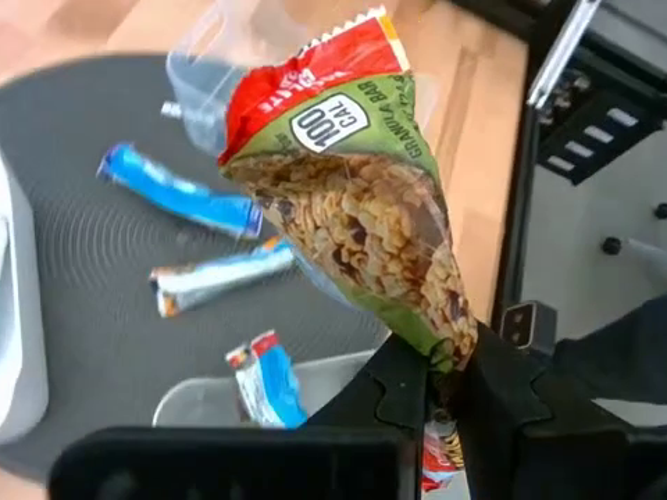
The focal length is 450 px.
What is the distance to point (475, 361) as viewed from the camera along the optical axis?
0.250 feet

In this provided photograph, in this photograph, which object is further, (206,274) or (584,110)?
(584,110)

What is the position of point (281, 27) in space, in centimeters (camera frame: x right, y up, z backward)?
(-5.6, 24.3, -49.8)

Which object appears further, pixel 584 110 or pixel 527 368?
pixel 584 110

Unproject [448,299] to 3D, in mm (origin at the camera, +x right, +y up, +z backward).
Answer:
(21, -9, -82)

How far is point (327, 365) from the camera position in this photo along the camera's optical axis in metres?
0.36

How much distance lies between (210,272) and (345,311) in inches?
4.58

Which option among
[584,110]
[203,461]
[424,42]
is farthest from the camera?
[584,110]

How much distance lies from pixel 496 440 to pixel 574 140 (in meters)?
0.77

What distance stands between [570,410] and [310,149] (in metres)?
0.06

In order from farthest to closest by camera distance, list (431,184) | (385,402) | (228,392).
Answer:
(228,392) > (431,184) > (385,402)

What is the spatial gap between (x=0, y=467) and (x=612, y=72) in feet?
2.59

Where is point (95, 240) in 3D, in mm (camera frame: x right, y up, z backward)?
(-181, 7, -361)

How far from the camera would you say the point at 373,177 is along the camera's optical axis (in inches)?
3.30

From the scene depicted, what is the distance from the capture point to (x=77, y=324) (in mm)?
336

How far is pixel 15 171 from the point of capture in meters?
0.37

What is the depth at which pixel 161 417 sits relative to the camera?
26.0 centimetres

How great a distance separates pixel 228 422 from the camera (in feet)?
1.08

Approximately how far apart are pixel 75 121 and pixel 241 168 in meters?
0.37

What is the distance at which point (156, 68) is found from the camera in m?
0.43

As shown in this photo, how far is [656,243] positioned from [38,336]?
2082mm

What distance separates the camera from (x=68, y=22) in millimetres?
430

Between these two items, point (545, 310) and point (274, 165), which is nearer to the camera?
point (274, 165)
